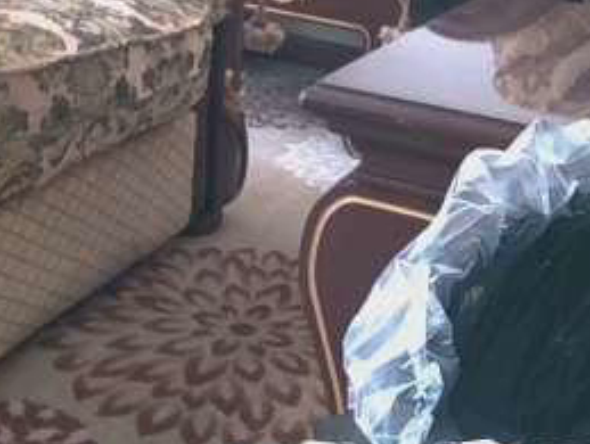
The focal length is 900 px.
**Question:** I want to know how far the spot at column 21, row 244 is from the camera. (in centimetres) Roughly is fine.
**Answer:** 113 cm

**Question:** The spot at column 395, row 187 is how far from the camera (centimetres)? Roughly is fine.
**Answer:** 78 cm

**Question:** I'm wondering how far the spot at column 74, row 142 is from the spot at column 395, row 187. (in centimetres) Roughly is fine.
**Answer:** 47 cm

**Question:** Guess how far the spot at column 525, row 80 is from the lens. (in centimetres) Roughly is fine.
**Answer:** 85 cm

